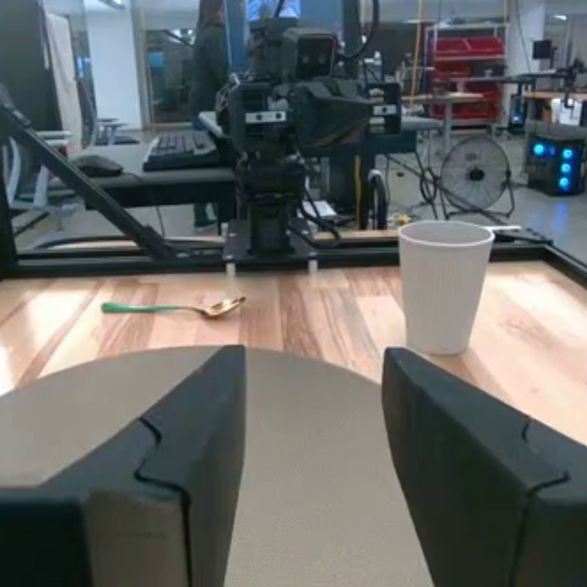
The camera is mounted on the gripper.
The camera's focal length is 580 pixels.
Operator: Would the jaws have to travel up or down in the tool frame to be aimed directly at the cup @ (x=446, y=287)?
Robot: down
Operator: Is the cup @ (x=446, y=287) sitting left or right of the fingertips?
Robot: right
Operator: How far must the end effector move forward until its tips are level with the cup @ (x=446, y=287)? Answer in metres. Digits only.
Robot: 0.360
